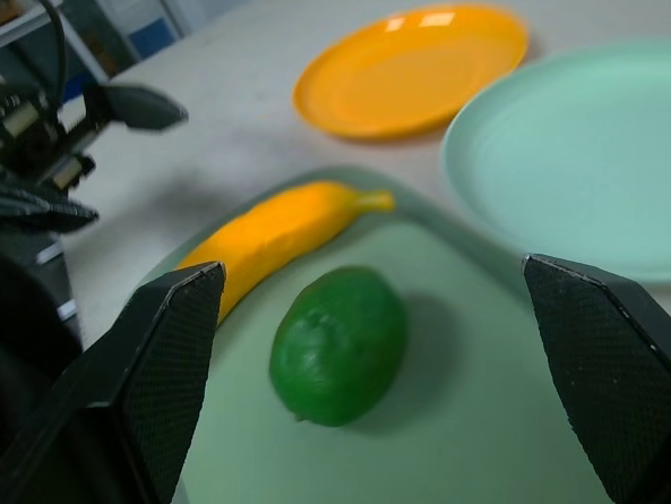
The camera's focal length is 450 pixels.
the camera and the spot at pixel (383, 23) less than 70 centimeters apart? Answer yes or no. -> Yes.
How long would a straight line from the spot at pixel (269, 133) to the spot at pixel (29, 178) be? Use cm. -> Around 21.4 centimeters, point to point.
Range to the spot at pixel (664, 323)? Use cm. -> Looks like 6.7 centimeters.
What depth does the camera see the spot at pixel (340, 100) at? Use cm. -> I'd estimate 40.2 centimeters.
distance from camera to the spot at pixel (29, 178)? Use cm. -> Roughly 23.9 centimeters.
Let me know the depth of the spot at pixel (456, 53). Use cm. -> Close to 38.9 centimeters.
